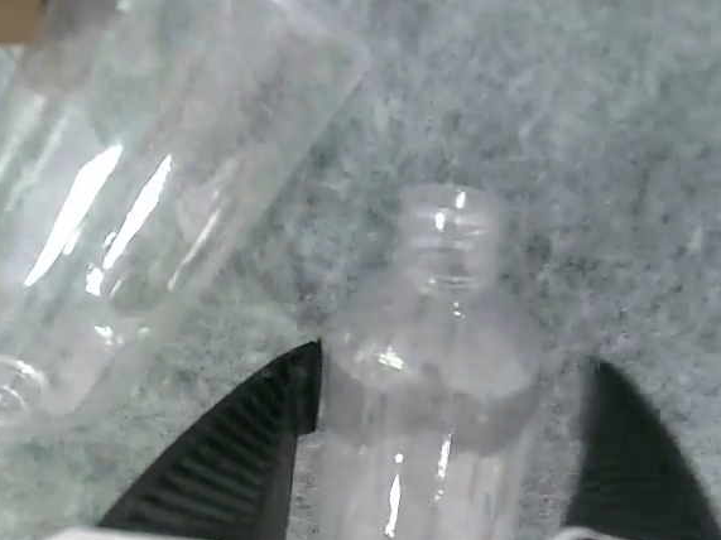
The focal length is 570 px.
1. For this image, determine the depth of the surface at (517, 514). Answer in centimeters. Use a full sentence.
The depth of the surface at (517, 514) is 15.2 centimeters.
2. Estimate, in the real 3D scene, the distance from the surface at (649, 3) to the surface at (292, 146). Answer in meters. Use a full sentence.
Between the surface at (649, 3) and the surface at (292, 146), the distance is 0.078 meters.
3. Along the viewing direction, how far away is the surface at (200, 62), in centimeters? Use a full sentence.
The surface at (200, 62) appears at a camera distance of 11.8 centimeters.
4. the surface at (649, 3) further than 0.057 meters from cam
Yep.
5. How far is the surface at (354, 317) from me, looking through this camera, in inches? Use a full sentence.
The estimated depth of the surface at (354, 317) from the camera is 5.1 inches.
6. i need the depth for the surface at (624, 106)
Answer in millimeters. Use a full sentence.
The camera is separated from the surface at (624, 106) by 119 millimeters.
